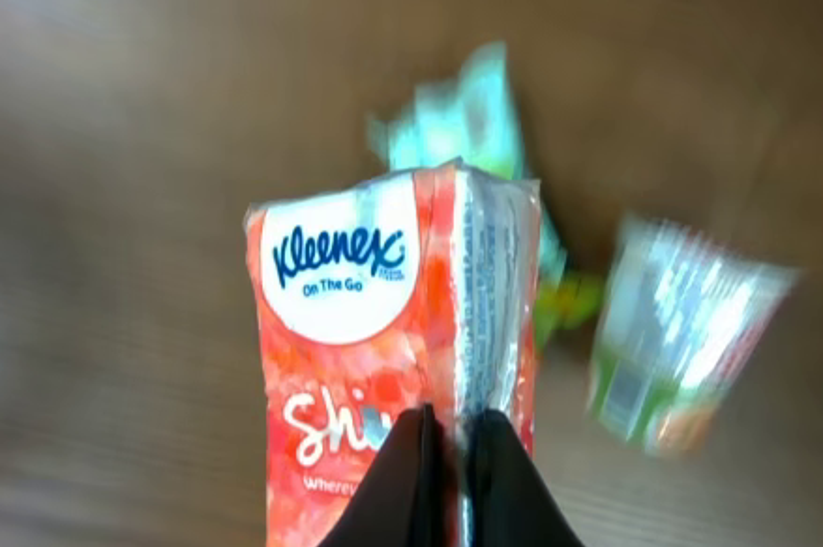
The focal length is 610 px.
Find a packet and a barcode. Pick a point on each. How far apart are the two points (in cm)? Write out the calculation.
Packet: at (692, 295), depth ≈ 29.3 cm
Barcode: at (625, 392), depth ≈ 32.0 cm
Gap in the image plane ≈ 6.0 cm
Depth gap = 32.0 − 29.3 = 2.7 cm
Straight-line distance = √(gap in the image plane² + depth gap²) = √(6.0² + 2.7²) = 6.6 cm
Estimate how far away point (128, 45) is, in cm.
33.1
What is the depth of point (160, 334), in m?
0.35
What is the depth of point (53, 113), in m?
0.33
